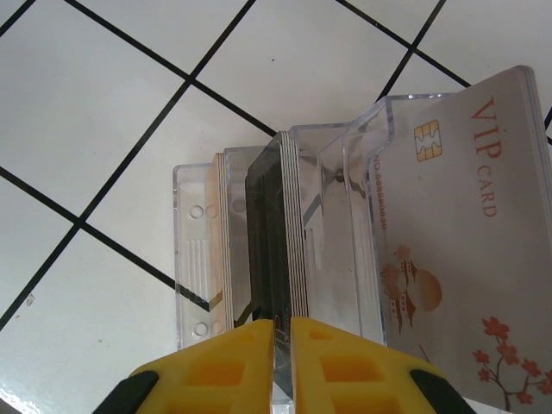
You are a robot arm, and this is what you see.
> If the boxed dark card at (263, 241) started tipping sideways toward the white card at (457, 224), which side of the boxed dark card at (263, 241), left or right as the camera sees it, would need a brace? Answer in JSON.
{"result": "right"}
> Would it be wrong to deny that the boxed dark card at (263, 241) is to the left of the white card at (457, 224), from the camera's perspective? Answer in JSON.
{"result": "yes"}
